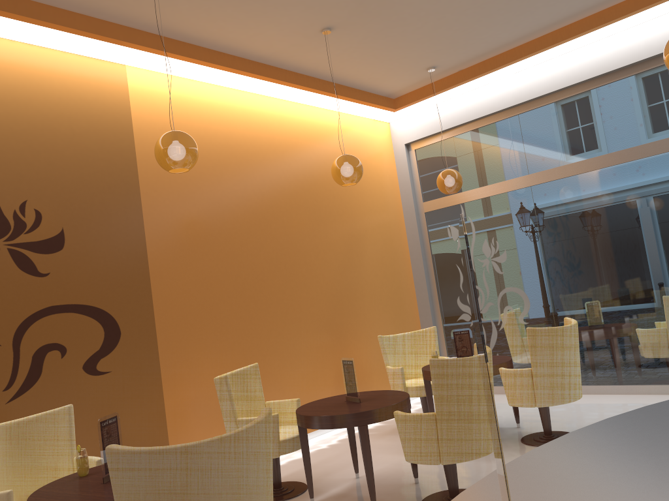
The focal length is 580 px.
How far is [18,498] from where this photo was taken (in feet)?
12.1

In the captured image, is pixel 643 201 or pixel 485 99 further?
pixel 485 99

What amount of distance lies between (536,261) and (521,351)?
1.14 metres

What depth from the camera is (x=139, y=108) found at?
536 centimetres

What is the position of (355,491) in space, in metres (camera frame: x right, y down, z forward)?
(0.16, 1.84, 4.42)

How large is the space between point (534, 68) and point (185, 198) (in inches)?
170

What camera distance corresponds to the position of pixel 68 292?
4611mm

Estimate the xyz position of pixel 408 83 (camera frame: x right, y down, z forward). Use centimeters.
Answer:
(92, -208, 718)

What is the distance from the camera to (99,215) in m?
4.91

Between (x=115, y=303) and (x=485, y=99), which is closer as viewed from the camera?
(x=115, y=303)

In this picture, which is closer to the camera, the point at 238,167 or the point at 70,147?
the point at 70,147

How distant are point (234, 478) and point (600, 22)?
226 inches

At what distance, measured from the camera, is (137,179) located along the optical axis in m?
5.22

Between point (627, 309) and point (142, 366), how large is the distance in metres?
5.03

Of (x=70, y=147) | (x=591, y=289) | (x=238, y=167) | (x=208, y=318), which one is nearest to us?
(x=70, y=147)

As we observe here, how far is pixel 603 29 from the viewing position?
609cm

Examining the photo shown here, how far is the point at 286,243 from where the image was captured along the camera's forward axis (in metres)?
6.43

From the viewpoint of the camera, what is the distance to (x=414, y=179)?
320 inches

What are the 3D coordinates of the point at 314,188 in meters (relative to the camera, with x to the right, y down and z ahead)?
(-0.24, -0.74, 6.92)

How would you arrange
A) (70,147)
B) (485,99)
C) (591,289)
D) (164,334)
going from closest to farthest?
(70,147)
(164,334)
(591,289)
(485,99)

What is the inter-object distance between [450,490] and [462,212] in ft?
14.4

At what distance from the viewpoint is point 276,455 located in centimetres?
438

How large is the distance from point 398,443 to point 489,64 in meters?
4.36
